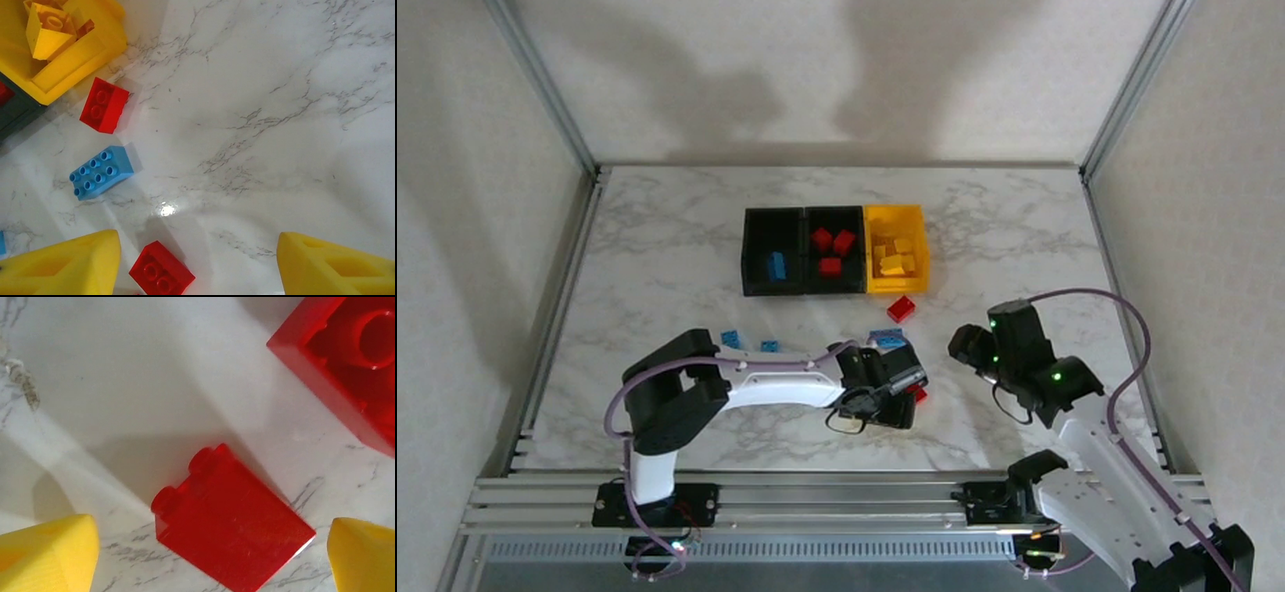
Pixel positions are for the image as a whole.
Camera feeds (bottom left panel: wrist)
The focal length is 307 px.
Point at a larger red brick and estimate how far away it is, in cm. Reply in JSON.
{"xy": [375, 344], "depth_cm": 7.4}
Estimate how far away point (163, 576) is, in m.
0.105
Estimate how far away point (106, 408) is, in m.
0.085
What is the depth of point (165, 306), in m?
0.080
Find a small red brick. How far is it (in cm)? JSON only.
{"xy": [231, 528], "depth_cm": 8.7}
